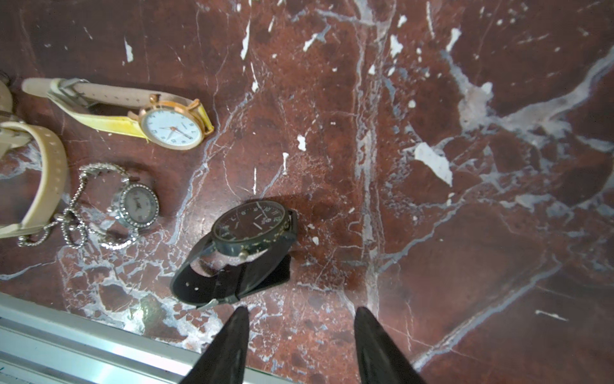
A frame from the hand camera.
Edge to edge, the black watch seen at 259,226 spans 43 millimetres.
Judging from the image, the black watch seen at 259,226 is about 74 millimetres long.
